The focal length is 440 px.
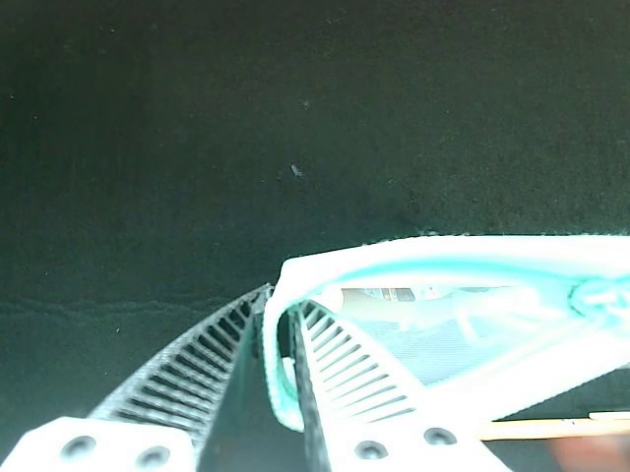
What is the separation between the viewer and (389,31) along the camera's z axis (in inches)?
10.96

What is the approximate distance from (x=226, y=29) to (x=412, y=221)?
16.7 cm

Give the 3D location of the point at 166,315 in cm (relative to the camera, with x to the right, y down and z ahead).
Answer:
(-9.1, 5.1, 27.2)

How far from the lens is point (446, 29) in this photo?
278 mm

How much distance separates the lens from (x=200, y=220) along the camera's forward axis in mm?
275

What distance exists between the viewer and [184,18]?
11.05 inches

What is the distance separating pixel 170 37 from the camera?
28.0 centimetres

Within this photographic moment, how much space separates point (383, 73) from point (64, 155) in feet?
0.673

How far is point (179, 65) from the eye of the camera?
0.914ft

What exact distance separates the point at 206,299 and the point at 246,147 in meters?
0.096

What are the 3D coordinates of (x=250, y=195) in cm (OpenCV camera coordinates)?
(-4.0, -2.2, 27.5)

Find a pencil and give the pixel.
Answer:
(550, 426)

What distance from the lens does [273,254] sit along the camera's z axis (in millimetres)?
273

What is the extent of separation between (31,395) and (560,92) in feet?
1.227

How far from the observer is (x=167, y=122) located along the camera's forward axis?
10.91 inches
